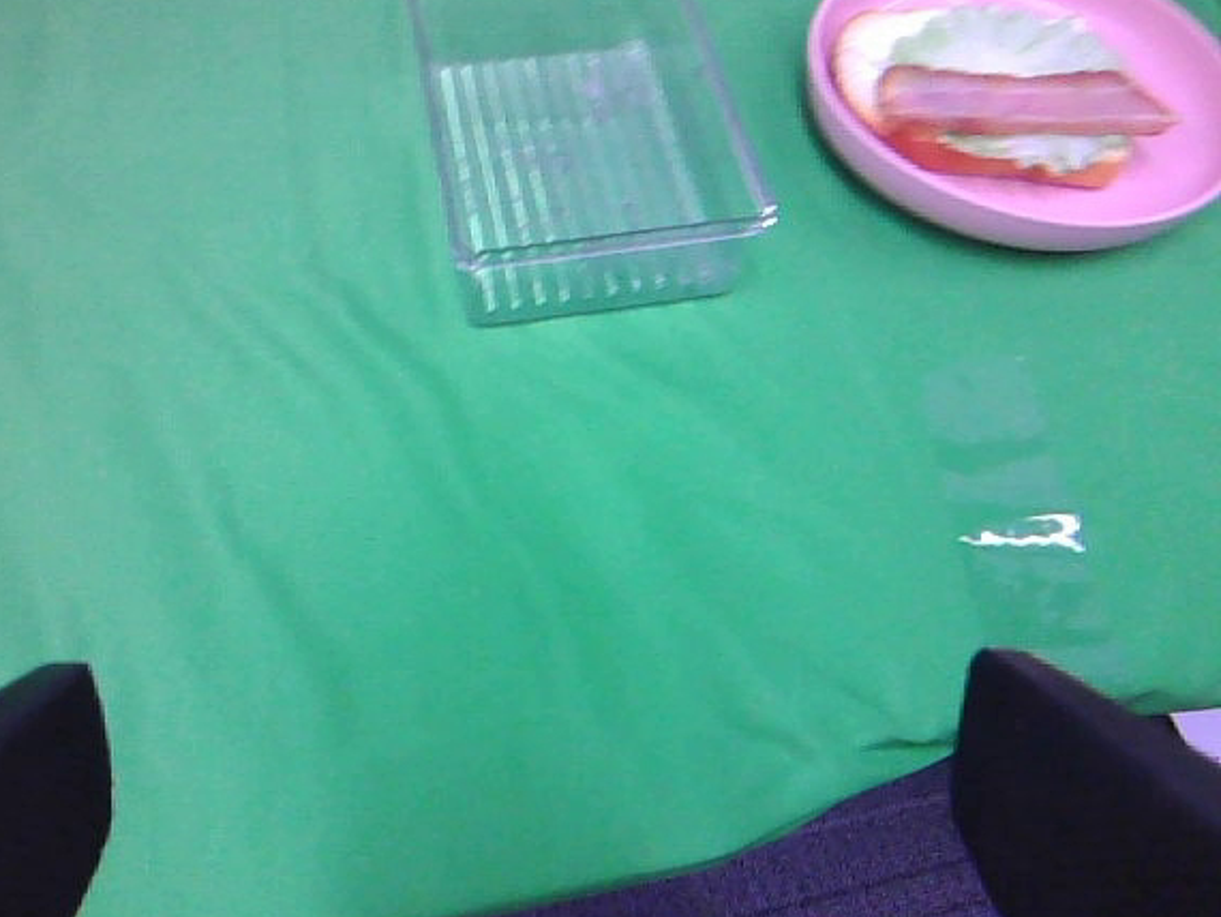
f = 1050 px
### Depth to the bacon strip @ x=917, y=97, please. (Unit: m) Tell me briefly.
The bacon strip @ x=917, y=97 appears at a camera distance of 0.50 m.

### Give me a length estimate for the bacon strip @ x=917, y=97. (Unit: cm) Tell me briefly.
The overall length of the bacon strip @ x=917, y=97 works out to 13 cm.

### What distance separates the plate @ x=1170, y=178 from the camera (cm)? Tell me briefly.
From the lens, the plate @ x=1170, y=178 is about 51 cm away.

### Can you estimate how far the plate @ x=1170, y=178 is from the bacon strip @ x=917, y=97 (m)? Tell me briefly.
The straight-line distance between the bacon strip @ x=917, y=97 and the plate @ x=1170, y=178 is 0.13 m.

